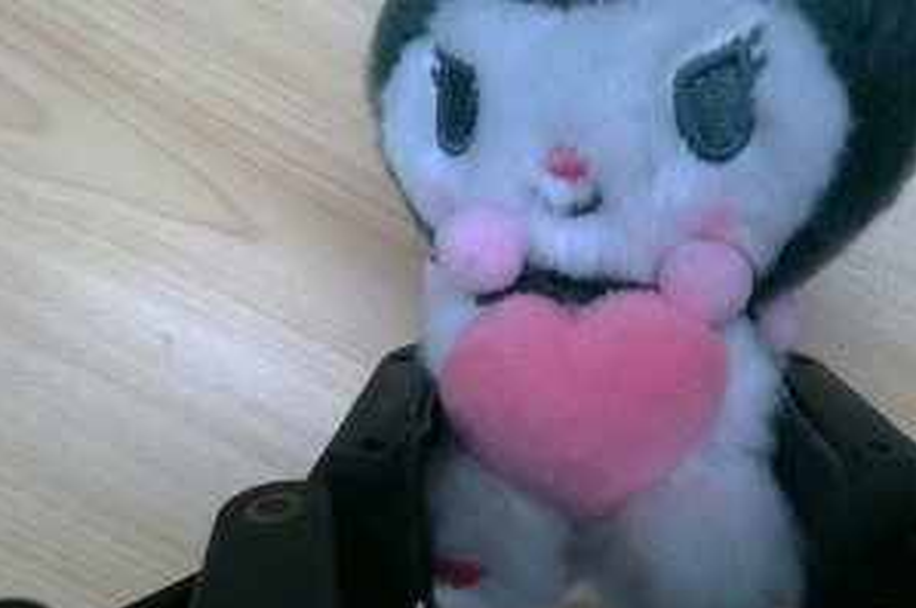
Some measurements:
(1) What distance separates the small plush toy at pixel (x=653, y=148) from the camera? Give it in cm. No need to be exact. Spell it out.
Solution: six centimetres
